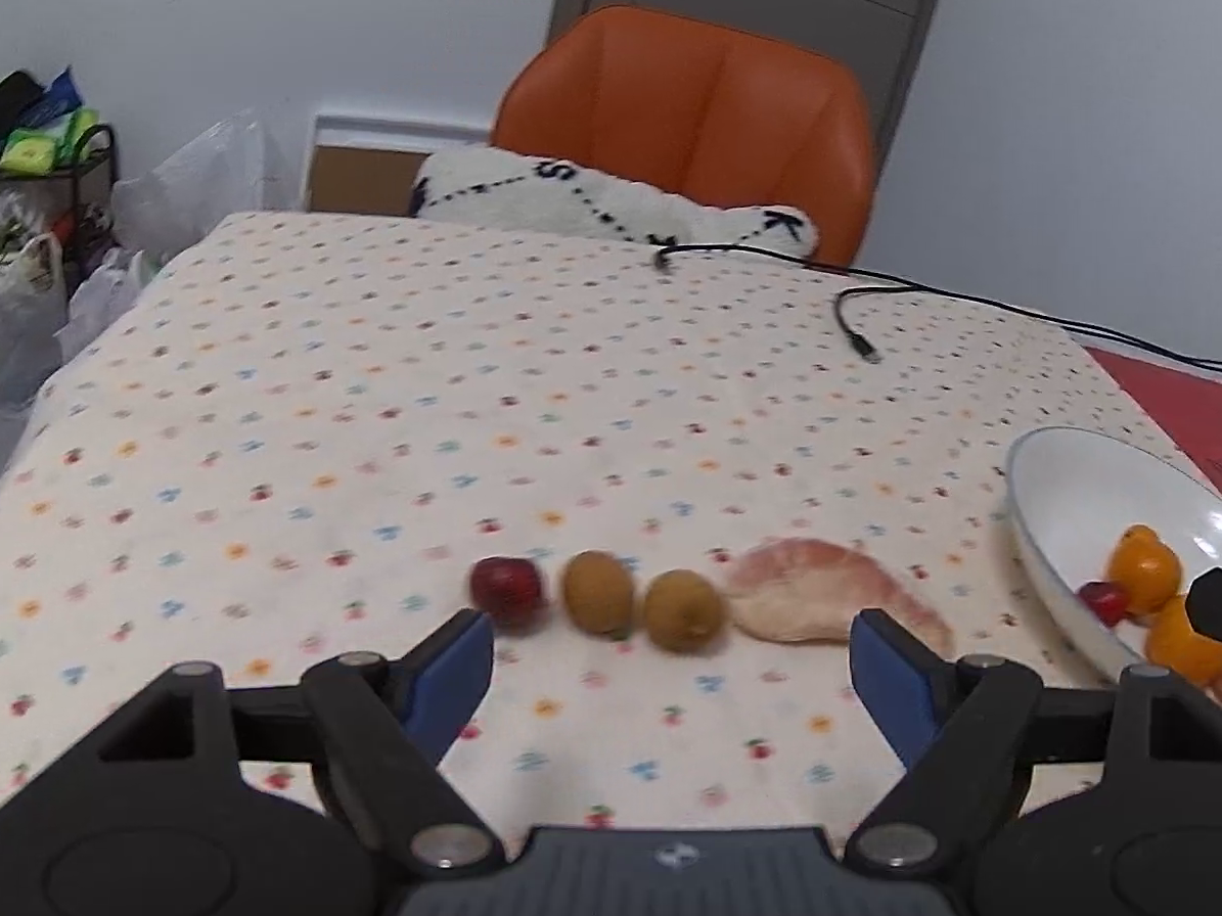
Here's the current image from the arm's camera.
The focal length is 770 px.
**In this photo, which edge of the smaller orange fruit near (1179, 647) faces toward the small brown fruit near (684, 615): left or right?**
Left

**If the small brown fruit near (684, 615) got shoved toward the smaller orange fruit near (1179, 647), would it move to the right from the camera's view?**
Yes

